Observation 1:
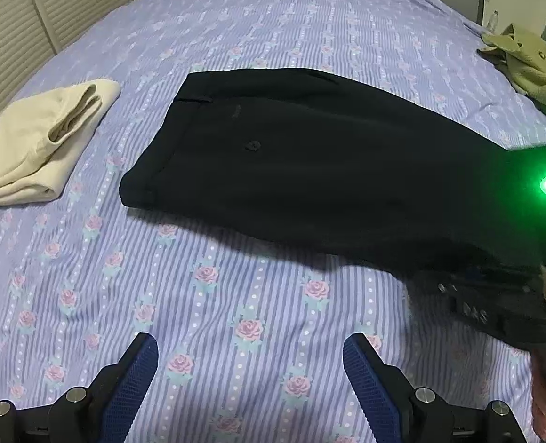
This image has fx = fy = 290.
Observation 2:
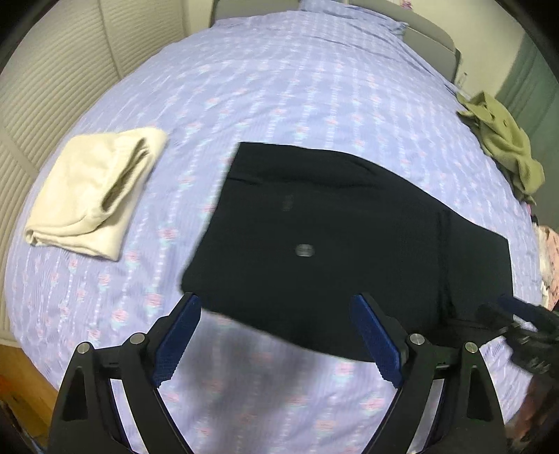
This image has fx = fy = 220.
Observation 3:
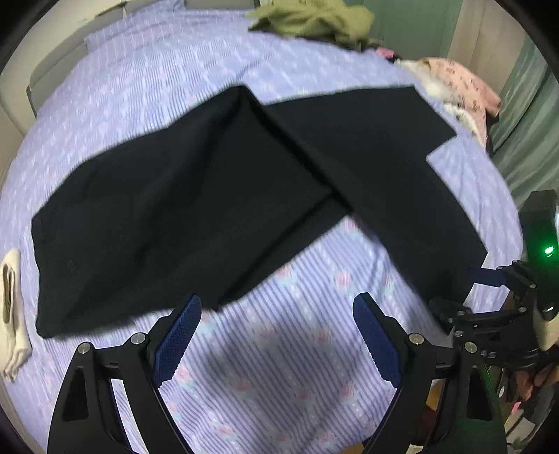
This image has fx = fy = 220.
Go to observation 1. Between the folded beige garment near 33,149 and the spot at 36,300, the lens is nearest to the spot at 36,300.
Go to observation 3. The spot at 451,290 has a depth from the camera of 8.4 inches.
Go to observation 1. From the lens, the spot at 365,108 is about 13.3 inches away.
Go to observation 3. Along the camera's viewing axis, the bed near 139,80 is 14.2 inches out.
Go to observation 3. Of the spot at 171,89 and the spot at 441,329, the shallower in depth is the spot at 441,329.
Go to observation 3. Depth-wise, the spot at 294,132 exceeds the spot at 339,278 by 2.2 inches.
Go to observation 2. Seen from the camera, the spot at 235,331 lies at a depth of 8.8 inches.
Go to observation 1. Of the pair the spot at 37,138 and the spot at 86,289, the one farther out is the spot at 37,138.
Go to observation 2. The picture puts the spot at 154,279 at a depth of 9.2 inches.
